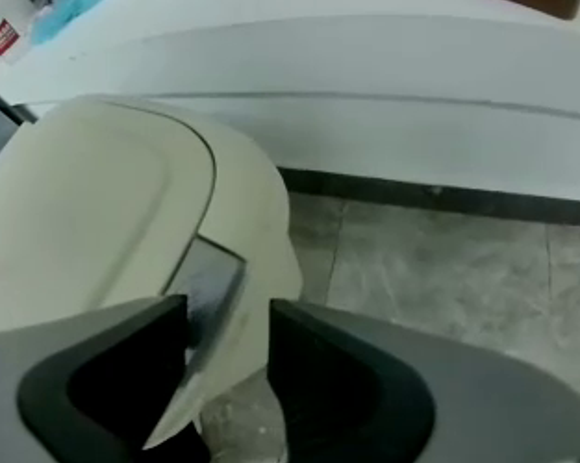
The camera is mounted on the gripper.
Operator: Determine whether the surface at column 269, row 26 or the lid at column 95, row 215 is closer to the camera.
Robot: The lid at column 95, row 215, I think.
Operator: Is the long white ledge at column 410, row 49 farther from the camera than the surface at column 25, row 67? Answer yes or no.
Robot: No
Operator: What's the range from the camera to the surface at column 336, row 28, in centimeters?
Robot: Its depth is about 20.3 centimeters.
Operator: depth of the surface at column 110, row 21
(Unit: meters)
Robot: Its depth is about 0.277 meters.
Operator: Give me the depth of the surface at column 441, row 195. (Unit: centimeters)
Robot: Close to 50.5 centimeters.
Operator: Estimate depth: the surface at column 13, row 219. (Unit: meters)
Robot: I'd say 0.145 meters.
